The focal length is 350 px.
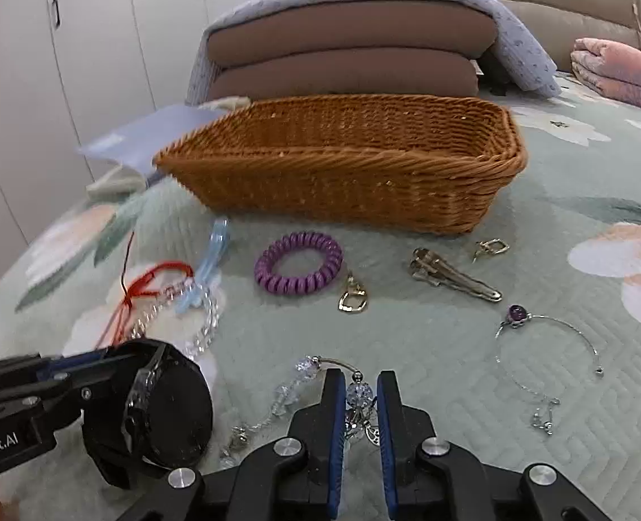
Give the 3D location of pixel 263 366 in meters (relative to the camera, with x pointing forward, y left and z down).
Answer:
(0.164, 0.029, 0.051)

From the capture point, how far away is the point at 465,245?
214 millimetres

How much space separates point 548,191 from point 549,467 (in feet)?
0.91

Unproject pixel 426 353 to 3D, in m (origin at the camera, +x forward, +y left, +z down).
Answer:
(0.152, -0.049, 0.043)

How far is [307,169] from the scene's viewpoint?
20.3 centimetres

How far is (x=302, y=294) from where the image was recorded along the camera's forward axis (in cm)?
20.1

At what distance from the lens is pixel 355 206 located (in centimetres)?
23.2

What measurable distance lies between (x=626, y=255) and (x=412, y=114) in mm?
239

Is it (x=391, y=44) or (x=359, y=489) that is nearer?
(x=359, y=489)

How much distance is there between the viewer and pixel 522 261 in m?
0.19

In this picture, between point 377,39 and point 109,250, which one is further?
point 377,39

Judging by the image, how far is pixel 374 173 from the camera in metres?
0.19

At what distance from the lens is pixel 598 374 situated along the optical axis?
0.12 metres

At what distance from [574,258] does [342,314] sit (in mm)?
158

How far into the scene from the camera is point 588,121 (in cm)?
47.3

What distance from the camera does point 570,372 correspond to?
125 millimetres

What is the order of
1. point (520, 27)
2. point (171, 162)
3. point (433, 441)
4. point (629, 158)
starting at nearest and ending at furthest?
point (433, 441)
point (171, 162)
point (629, 158)
point (520, 27)

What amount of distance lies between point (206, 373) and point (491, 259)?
0.18 meters

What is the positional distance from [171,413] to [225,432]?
0.03 m

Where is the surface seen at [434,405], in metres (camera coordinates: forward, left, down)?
(0.130, -0.047, 0.060)

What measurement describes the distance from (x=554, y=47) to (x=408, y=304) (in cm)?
172.4

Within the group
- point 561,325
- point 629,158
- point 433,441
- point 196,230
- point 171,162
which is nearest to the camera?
point 433,441

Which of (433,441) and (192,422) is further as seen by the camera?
(192,422)
